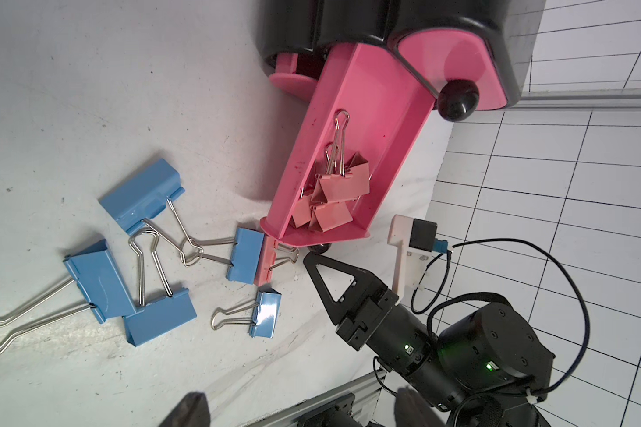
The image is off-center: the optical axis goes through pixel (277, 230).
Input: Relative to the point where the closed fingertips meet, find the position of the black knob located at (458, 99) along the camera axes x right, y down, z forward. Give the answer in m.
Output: [0.132, -0.150, 0.138]
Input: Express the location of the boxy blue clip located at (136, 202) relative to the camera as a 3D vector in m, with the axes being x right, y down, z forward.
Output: [-0.106, -0.021, 0.203]
